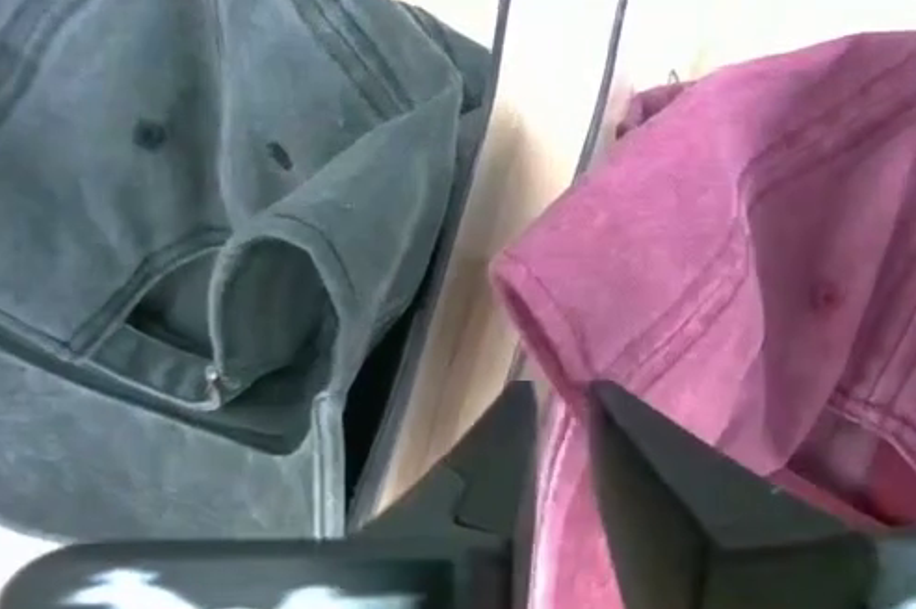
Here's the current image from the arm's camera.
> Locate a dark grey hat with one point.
(147, 221)
